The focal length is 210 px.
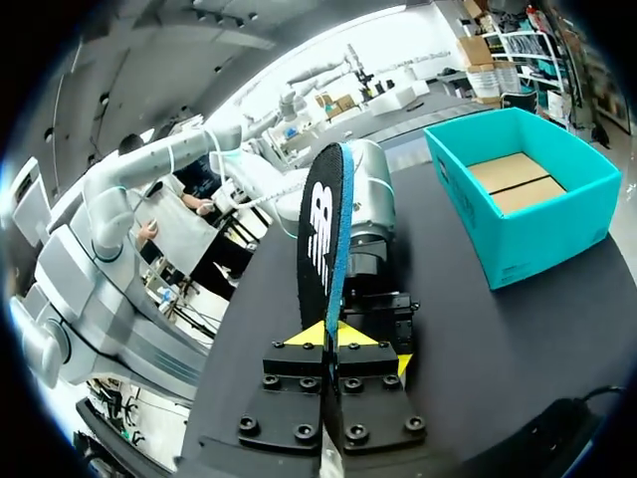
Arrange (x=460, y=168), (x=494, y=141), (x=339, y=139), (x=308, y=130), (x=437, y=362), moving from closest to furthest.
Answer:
(x=437, y=362) < (x=460, y=168) < (x=494, y=141) < (x=339, y=139) < (x=308, y=130)

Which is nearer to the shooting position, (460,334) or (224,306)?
(460,334)

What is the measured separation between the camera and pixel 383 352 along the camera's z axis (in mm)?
79

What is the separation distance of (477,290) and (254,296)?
525mm

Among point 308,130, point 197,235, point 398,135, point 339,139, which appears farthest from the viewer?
point 308,130

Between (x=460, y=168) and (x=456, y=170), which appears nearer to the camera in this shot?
(x=460, y=168)

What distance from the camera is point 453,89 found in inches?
79.73

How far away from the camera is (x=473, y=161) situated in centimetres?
43.4

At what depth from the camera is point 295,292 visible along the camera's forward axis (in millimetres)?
467

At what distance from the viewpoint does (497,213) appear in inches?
6.47

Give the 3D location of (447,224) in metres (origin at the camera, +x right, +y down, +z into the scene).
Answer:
(0.229, -0.041, 0.372)

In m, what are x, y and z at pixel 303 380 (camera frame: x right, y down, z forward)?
(-0.011, 0.050, 0.066)

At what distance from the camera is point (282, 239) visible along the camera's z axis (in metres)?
0.697

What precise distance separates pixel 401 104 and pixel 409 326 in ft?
5.705

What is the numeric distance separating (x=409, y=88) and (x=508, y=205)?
1743 millimetres

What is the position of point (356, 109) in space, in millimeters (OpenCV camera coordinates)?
(490, -2716, 3522)

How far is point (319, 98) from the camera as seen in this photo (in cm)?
346.8

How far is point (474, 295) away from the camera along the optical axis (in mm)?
252

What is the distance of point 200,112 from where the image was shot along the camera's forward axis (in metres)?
3.710

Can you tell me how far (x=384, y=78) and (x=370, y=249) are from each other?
12.695 feet

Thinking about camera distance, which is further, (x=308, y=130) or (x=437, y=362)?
(x=308, y=130)

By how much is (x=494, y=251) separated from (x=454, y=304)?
0.335 feet

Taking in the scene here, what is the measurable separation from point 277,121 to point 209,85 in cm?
413.7
